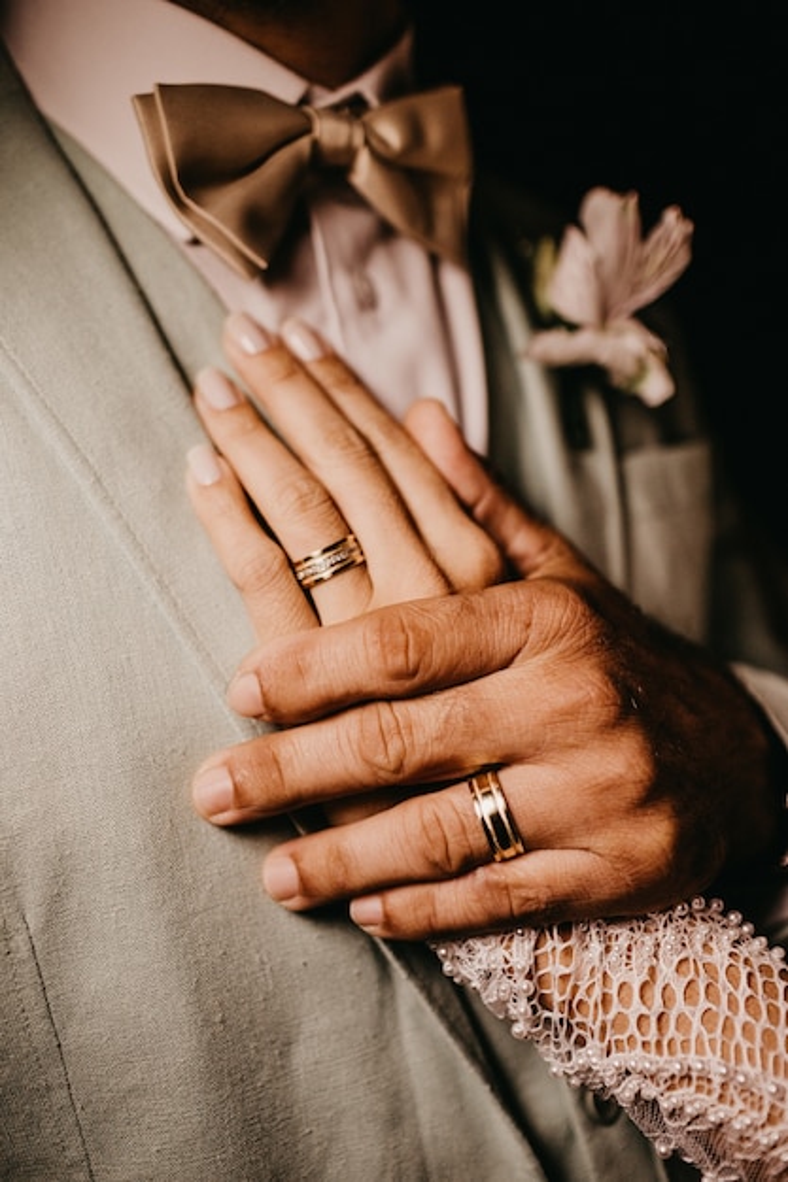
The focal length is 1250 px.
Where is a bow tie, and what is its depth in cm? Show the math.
Pixel: (290, 146)
Edge pixels: (150, 153), (467, 172)
Size in pixels = sqrt((467 - 150)**2 + (172 - 153)**2) = 318 px
Actual size ~ 10.2 cm
Depth = focal length * actual size / size in pixels = 1250 * 10.2 / 318 = 40.1 cm
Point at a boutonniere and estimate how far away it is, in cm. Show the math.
Pixel: (611, 291)
Edge pixels: (611, 384), (620, 193)
Size in pixels = sqrt((620 - 611)**2 + (384 - 193)**2) = 191 px
Actual size ~ 7.1 cm
Depth = focal length * actual size / size in pixels = 1250 * 7.1 / 191 = 46.5 cm
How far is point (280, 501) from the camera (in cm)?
36.7
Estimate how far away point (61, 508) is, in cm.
34.8
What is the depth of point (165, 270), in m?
0.40
